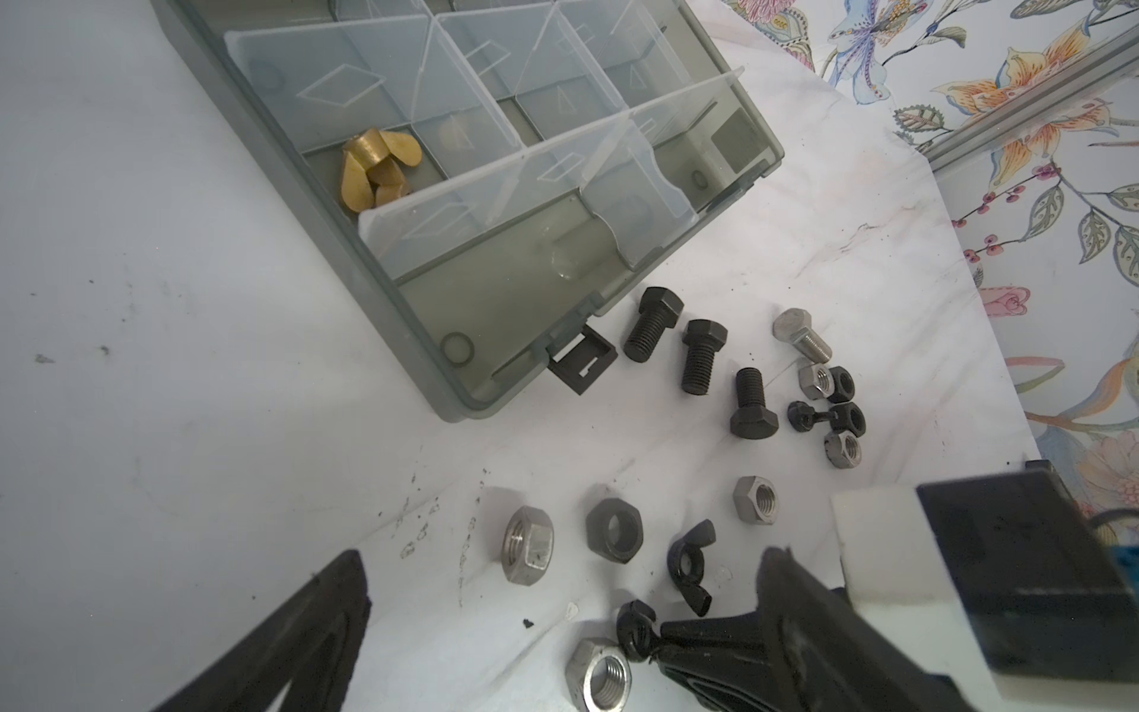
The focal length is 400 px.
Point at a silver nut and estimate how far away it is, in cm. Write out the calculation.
Position in the image: (598, 676)
Edge pixels: (566, 675), (630, 675)
Size in pixels = 630 - 566 = 64 px
Actual size ~ 2.7 cm
Distance = focal length * actual size / size in pixels = 400 * 2.7 / 64 = 16.9 cm
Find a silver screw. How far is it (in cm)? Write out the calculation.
Position in the image: (792, 330)
Edge pixels: (778, 316), (831, 352)
Size in pixels = sqrt((831 - 778)**2 + (352 - 316)**2) = 64 px
Actual size ~ 5.1 cm
Distance = focal length * actual size / size in pixels = 400 * 5.1 / 64 = 31.9 cm
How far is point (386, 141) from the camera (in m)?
0.183
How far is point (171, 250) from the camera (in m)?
0.145
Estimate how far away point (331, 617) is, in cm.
8.2
